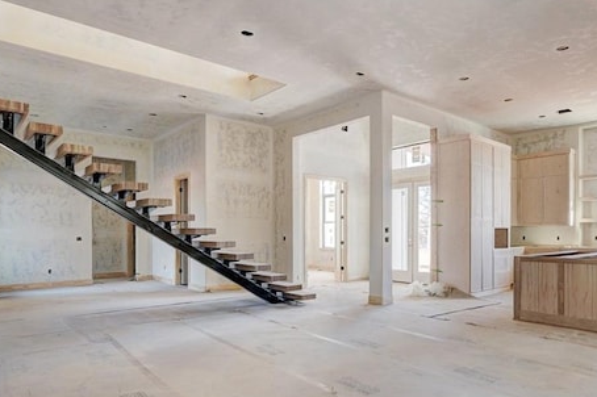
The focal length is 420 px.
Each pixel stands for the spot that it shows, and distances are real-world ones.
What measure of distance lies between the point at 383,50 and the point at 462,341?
3326 millimetres

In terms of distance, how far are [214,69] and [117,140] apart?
4.19m

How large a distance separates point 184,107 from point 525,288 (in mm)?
5999

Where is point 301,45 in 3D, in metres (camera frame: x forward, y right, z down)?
(4.75, 0.05, -1.74)

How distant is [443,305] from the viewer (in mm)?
6058

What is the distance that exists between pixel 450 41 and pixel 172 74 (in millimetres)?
3824

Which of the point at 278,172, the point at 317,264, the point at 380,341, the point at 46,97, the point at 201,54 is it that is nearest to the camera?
the point at 380,341

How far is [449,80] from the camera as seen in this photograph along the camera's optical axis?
18.9 feet

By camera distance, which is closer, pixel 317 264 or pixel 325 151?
pixel 325 151

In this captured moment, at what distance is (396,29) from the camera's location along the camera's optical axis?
430 centimetres

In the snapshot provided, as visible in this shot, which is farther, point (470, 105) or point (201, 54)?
point (470, 105)

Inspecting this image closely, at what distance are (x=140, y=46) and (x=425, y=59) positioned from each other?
12.6 feet

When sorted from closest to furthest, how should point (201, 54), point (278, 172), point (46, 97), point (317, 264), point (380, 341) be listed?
point (380, 341) < point (201, 54) < point (46, 97) < point (278, 172) < point (317, 264)

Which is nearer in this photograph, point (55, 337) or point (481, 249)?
point (55, 337)

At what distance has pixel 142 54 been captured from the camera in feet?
19.3

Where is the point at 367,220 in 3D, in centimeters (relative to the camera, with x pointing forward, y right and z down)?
(961, 163, 51)

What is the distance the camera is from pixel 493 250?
7322 millimetres

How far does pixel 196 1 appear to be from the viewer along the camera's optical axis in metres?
3.91

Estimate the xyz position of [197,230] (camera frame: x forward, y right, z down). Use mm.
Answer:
(6010, -1412, 460)

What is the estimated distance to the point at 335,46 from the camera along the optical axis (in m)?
4.75

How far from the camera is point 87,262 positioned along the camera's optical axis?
9243mm

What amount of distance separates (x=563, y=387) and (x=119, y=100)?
7009 millimetres

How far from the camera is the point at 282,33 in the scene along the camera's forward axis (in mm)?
4472
